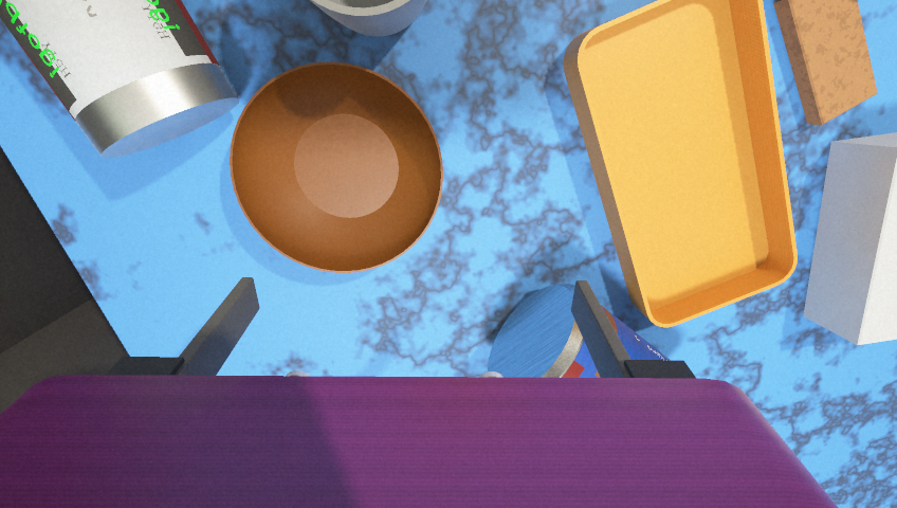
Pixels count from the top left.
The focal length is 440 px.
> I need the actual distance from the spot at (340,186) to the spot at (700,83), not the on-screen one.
Approximately 19.9 centimetres.
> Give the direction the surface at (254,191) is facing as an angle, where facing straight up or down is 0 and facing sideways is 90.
Approximately 57 degrees.
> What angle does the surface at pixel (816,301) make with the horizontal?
Approximately 90 degrees.
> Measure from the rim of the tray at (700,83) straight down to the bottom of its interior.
Approximately 1.9 centimetres.
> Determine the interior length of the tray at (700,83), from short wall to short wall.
Approximately 16.6 centimetres.
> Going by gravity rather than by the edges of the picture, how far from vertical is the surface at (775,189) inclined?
Approximately 0 degrees.
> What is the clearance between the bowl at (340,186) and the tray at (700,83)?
Approximately 7.5 centimetres.
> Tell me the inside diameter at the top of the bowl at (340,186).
Approximately 9.6 centimetres.
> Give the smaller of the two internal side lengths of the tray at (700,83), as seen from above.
Approximately 8.6 centimetres.
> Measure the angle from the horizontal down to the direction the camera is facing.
Approximately 71 degrees.
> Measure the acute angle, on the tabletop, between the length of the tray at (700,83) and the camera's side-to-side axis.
Approximately 68 degrees.
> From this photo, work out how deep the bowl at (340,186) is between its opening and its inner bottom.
Approximately 2.7 centimetres.
